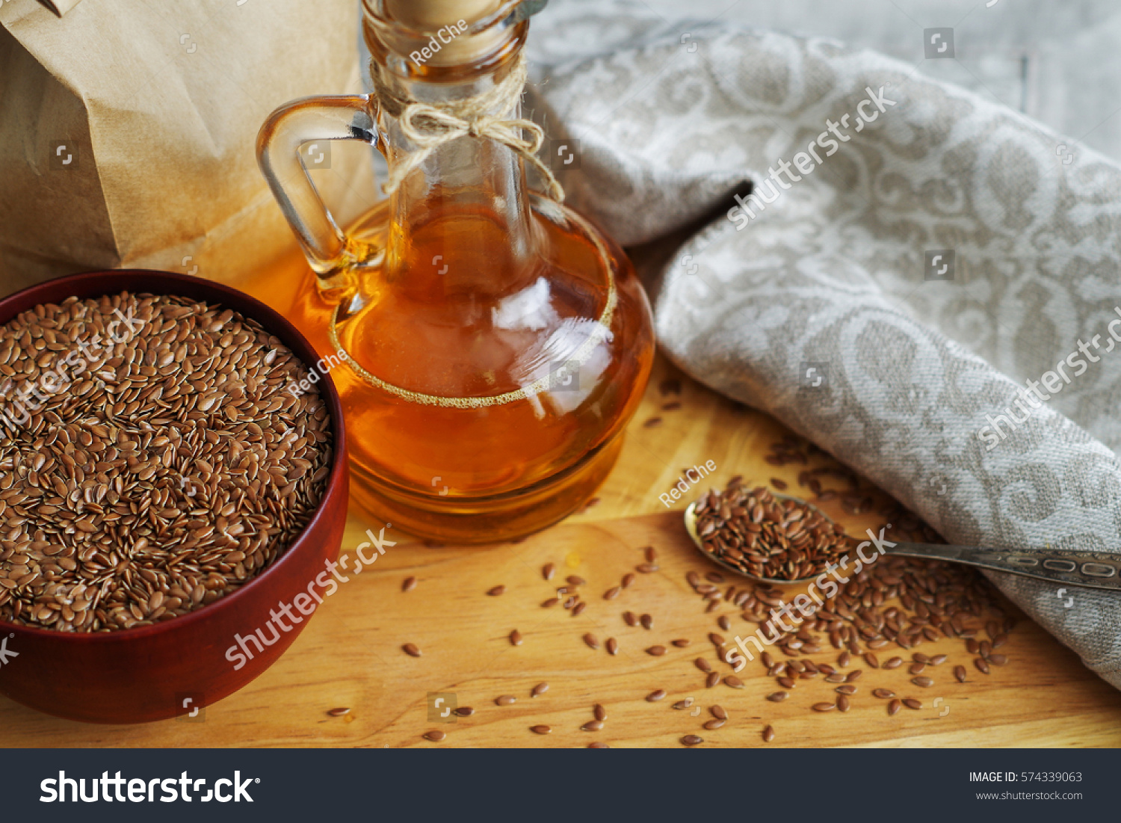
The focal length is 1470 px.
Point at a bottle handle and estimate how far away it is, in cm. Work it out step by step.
Location: (300, 182)
Edge pixels: (311, 99), (322, 289)
Size in the image = √((322 − 311)² + (289 − 99)²) = 190 px
Actual size ≈ 4.7 cm
Distance from the camera = focal length × actual size ÷ size in the image = 1470 × 4.7 ÷ 190 = 36.4 cm
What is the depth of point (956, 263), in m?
0.440
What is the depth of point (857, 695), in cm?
38.0
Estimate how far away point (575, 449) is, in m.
0.375
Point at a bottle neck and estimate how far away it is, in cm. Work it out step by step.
Location: (457, 193)
Edge pixels: (444, 72), (464, 291)
Size in the image = √((464 − 444)² + (291 − 72)²) = 220 px
Actual size ≈ 5.3 cm
Distance from the camera = focal length × actual size ÷ size in the image = 1470 × 5.3 ÷ 220 = 35.4 cm
